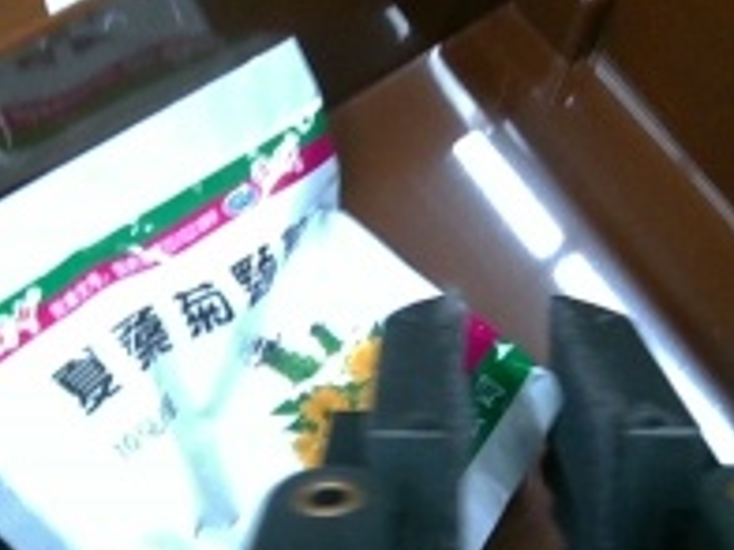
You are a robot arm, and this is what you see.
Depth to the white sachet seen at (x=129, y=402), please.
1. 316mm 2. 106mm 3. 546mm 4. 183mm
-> 2.
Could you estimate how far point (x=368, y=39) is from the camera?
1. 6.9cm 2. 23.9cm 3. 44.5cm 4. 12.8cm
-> 4.
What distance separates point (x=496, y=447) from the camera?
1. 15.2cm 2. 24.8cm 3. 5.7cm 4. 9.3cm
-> 4.
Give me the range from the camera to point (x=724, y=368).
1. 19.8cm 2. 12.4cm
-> 2.
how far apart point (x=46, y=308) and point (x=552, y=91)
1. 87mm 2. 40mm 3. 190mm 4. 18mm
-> 1.
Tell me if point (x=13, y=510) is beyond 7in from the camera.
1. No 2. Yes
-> 1.
